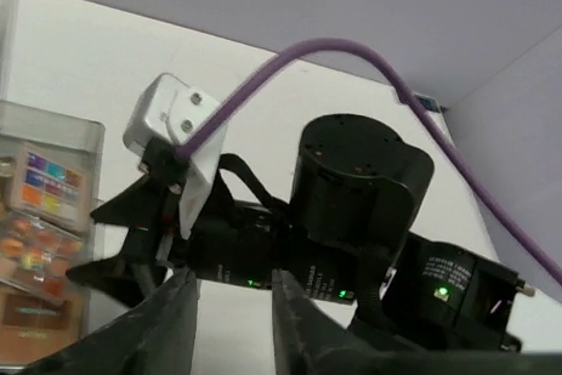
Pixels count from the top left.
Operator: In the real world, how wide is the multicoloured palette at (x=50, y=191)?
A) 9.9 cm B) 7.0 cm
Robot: B
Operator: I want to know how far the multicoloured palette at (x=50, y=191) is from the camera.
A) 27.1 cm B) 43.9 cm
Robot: B
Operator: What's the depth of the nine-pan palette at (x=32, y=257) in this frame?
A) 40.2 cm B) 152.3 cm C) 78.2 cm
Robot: A
